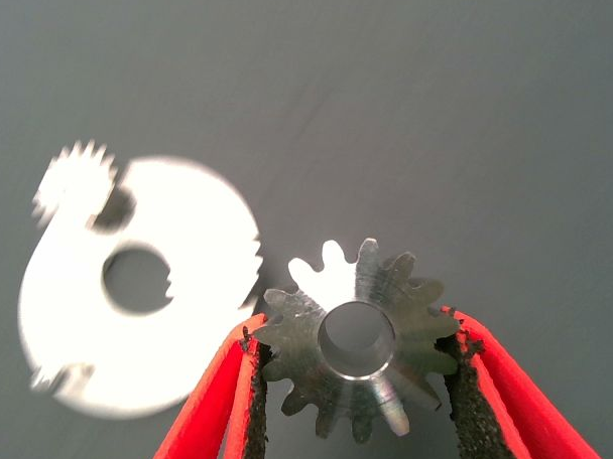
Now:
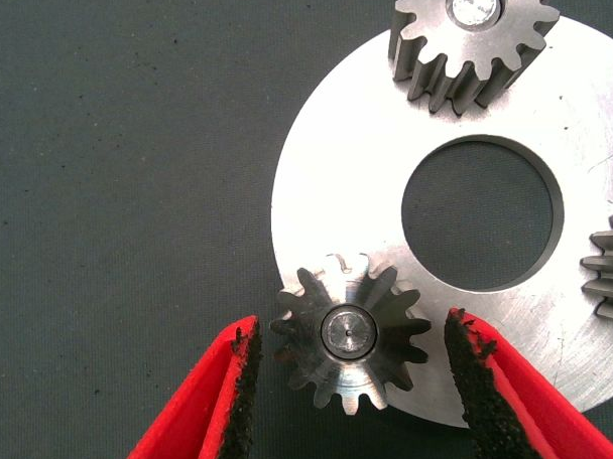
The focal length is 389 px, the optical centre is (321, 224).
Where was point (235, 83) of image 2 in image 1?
[13, 254]
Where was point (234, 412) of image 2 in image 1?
on the gripper
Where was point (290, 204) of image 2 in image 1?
[51, 310]
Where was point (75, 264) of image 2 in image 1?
out of view
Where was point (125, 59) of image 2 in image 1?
out of view
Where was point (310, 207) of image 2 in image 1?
[62, 308]
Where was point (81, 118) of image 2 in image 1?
out of view
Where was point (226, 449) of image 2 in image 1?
on the gripper
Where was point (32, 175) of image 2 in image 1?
out of view
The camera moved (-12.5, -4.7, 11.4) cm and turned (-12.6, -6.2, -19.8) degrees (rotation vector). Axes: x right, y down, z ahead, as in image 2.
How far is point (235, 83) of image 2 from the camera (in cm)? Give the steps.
Match in image 1: (13, 254)
Lens distortion: small
Corrected for the turn = (13, 254) rotated by (12.6, 6.2, 19.8) degrees = (88, 75)
Disparity in x = 88 - 235 = -147 px
Pixels from centre = 88 - 321 = -233 px
Depth = (focal length * move right - pixels from centre * move ahead) / disparity = (389 * (-12.5) - (-233) * 11.4) / (-147) = (-4862.5 - (-2656.2)) / (-147) = -2206.3 / (-147) = 15.0 cm
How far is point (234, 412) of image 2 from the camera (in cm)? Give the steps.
Match in image 1: it moves with the camera, so can't triangulate
Estimated depth ~ 6.8 cm
